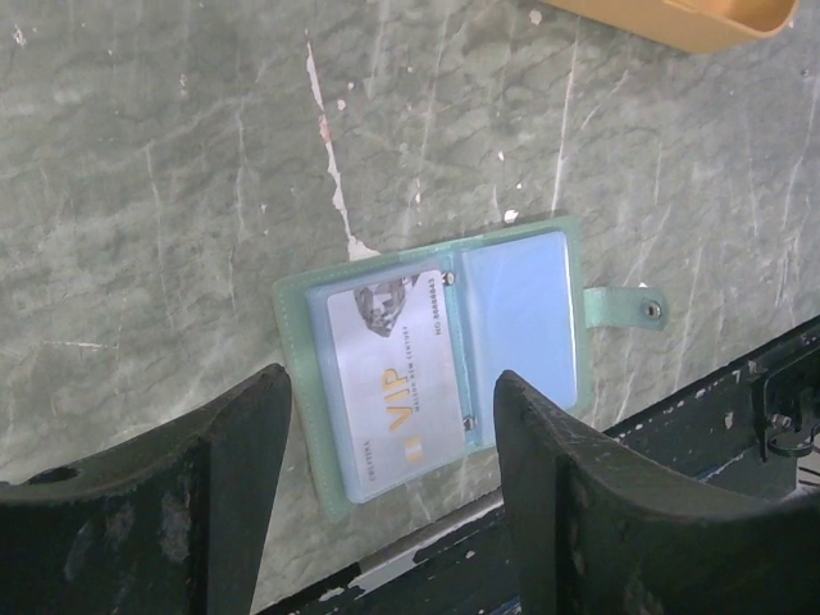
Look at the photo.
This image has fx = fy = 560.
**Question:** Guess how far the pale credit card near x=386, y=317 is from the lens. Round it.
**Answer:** Approximately 0.23 meters.

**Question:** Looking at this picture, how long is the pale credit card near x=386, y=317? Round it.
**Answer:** Approximately 0.09 meters.

